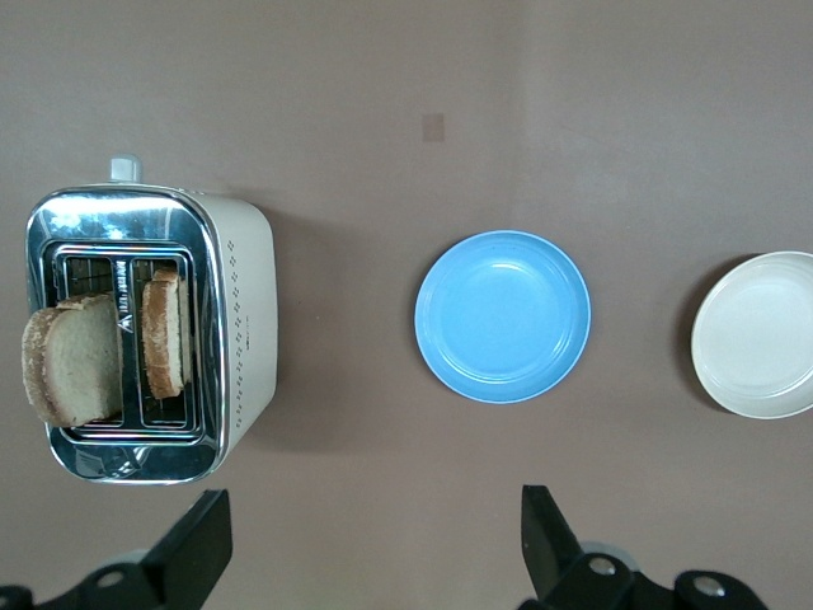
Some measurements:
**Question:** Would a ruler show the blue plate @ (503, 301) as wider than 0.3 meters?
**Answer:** No.

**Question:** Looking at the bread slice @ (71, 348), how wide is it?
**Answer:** 0.072 meters.

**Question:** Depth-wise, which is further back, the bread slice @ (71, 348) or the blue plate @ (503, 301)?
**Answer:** The blue plate.

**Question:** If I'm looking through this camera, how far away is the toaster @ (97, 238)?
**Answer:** 0.375 meters.

